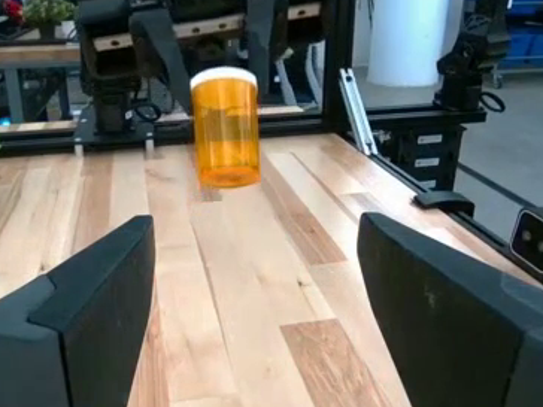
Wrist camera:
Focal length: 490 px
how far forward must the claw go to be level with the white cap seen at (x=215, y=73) 20.6 centimeters
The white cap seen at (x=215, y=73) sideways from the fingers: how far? Left 1.1 centimeters
